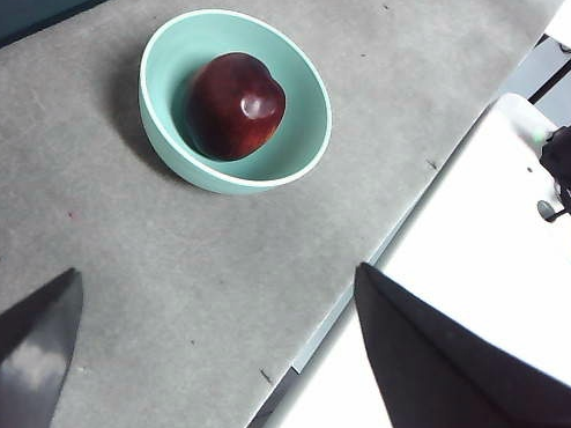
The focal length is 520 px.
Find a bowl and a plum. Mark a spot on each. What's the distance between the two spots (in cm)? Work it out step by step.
Bowl: at (178, 68), depth ≈ 35.1 cm
Plum: at (236, 107), depth ≈ 30.7 cm
Offset in the image plane ≈ 4.8 cm
Depth offset = 35.1 - 30.7 = 4.4 cm
Total distance = sqrt(offset in the image plane^2 + depth offset^2) = sqrt(4.8^2 + 4.4^2) = 6.5 cm
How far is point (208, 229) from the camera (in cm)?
32.2
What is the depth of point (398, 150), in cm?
40.9
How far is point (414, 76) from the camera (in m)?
0.455
